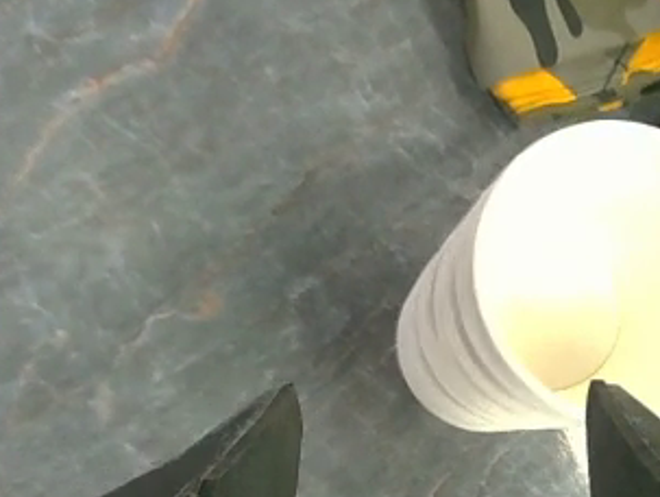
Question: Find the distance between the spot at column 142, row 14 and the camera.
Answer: 55.0 cm.

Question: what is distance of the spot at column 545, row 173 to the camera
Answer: 25.0 cm.

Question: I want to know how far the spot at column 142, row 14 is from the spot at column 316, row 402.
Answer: 26.0 cm.

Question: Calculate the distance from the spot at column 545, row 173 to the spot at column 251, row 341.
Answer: 29.1 cm.

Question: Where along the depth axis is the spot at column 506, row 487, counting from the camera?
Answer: 49.1 cm.

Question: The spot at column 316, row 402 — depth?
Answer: 50.1 cm.

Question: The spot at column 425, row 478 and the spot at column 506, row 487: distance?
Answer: 4.9 cm.

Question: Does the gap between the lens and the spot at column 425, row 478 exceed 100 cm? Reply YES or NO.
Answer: NO.

